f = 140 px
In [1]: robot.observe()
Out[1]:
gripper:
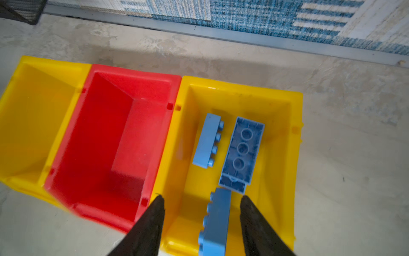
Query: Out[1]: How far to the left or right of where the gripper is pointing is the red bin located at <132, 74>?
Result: 8.3 centimetres to the left
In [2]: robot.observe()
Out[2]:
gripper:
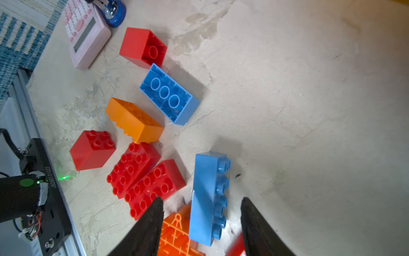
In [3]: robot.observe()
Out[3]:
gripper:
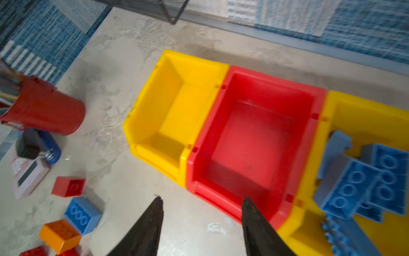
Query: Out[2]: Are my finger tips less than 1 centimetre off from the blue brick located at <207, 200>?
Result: Nope
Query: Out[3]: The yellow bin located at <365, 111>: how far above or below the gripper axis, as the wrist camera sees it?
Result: 3.3 centimetres up
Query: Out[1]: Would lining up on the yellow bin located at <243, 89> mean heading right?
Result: Yep
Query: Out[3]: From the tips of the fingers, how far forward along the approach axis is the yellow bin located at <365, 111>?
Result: Approximately 8.5 centimetres
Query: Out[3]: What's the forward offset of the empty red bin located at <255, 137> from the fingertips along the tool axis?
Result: Approximately 15.1 centimetres
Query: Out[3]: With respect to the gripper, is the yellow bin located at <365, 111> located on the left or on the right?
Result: Right
